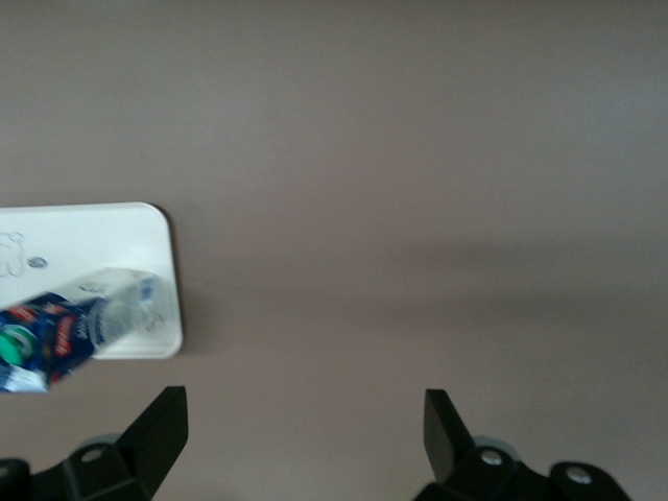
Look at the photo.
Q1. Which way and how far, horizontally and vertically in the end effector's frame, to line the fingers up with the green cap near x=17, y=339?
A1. Left: 279 millimetres, down: 43 millimetres

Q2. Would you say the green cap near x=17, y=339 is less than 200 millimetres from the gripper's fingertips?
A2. No

